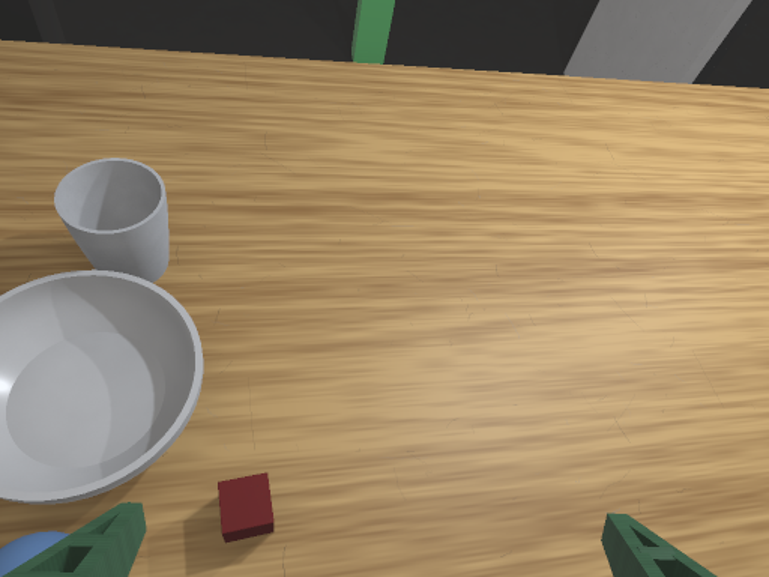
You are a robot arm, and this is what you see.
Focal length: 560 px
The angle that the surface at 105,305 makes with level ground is 47°.
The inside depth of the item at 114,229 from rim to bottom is 7.9 centimetres.
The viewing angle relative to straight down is 35°.
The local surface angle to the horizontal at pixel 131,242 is 85°.
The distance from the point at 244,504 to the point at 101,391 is 13.7 centimetres.
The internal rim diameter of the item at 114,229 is 6.8 centimetres.
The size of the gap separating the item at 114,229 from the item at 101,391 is 0.9 centimetres.
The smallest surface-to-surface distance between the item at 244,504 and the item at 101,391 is 3.8 centimetres.
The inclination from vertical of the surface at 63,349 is 89°.
